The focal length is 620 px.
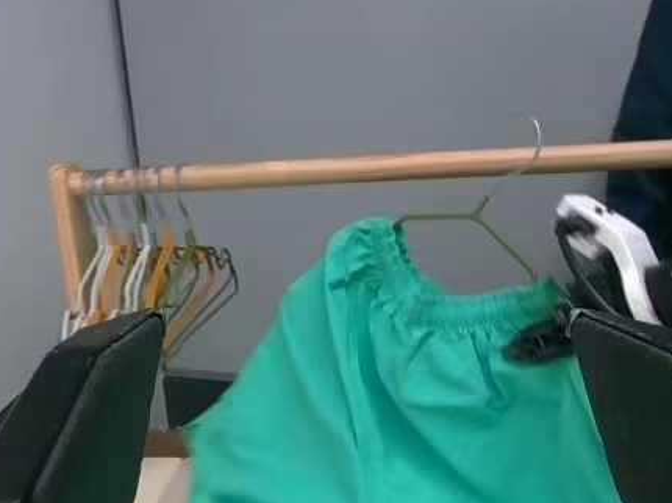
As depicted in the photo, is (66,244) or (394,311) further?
(66,244)

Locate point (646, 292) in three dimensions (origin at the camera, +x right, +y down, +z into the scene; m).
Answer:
(0.186, 0.025, 0.375)

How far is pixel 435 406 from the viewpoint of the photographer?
1.496 ft

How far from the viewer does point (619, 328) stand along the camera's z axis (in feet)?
0.309

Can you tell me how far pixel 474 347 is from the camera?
462 millimetres

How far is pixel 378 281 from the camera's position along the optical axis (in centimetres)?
49.7

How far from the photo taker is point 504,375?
45.0 cm

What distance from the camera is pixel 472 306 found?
467mm

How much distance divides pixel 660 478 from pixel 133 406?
0.072m

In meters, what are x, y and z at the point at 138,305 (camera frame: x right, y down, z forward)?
(-0.195, 0.053, 0.595)

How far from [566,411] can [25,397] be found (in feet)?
1.416

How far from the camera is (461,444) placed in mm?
461

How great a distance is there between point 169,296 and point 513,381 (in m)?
0.367

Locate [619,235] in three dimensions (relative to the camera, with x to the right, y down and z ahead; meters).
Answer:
(0.175, -0.010, 0.389)

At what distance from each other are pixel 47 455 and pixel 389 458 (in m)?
0.445

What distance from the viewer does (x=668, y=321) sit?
370 millimetres

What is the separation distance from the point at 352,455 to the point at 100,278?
0.327 meters

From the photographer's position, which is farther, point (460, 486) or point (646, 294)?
point (460, 486)

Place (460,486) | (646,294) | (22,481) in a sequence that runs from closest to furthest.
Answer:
(22,481), (646,294), (460,486)

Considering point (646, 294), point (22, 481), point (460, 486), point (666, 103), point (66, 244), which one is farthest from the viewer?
point (666, 103)

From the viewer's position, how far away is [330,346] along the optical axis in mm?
483

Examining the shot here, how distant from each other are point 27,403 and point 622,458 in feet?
0.269

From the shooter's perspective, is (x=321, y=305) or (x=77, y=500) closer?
(x=77, y=500)
